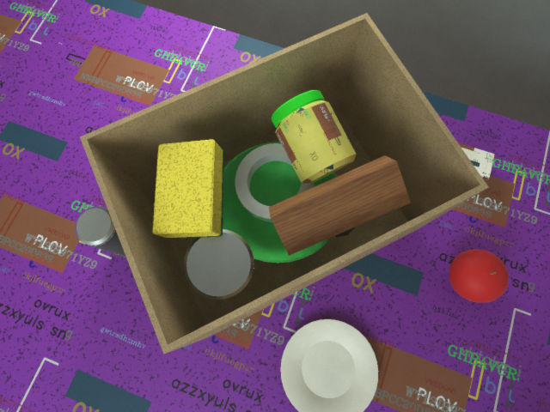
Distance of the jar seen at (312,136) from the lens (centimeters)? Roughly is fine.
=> The depth is 44cm.
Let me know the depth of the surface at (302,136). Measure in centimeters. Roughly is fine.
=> The camera is 44cm from the surface at (302,136).
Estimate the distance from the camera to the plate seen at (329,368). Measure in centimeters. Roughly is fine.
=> 55cm from the camera.
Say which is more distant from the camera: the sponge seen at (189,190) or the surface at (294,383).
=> The surface at (294,383) is the farther one.
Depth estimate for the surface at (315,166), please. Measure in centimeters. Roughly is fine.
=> Depth: 44cm.
